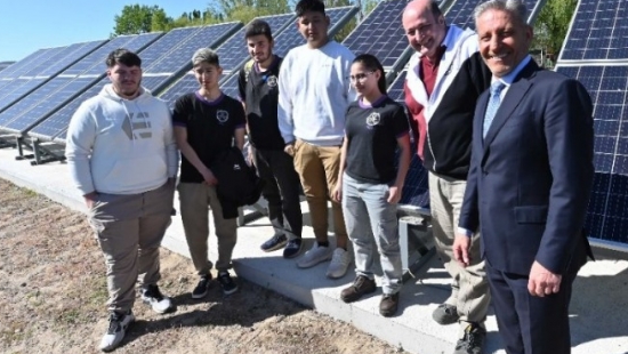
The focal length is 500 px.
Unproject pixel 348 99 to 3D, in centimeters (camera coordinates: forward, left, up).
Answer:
(412, -30, 63)

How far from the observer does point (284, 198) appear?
15.8 ft

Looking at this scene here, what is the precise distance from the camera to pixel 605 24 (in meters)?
4.70

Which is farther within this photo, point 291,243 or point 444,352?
point 291,243

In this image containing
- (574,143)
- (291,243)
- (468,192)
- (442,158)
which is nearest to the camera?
(574,143)

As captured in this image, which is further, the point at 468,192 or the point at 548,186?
the point at 468,192

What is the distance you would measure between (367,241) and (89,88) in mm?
8874

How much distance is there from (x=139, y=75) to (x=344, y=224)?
2.07 meters

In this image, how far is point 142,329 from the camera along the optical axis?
14.5 ft

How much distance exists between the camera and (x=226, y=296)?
476cm

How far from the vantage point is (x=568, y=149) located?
72.7 inches

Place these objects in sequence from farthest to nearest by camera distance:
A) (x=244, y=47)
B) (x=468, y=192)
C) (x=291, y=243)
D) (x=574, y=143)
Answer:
1. (x=244, y=47)
2. (x=291, y=243)
3. (x=468, y=192)
4. (x=574, y=143)

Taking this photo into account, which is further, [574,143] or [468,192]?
[468,192]

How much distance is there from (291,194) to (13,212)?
563 centimetres

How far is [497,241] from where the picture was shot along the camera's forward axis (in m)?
2.18

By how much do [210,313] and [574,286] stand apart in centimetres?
318

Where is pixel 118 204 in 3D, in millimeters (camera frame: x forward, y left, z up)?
(4056, 1491, -222)

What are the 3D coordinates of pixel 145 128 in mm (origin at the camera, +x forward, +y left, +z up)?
(4049, 1278, 369)

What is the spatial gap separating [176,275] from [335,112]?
257cm

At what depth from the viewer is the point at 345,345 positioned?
3.78 m

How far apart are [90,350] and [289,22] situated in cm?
621

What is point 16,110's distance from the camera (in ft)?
39.0

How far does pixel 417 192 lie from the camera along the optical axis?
12.9ft
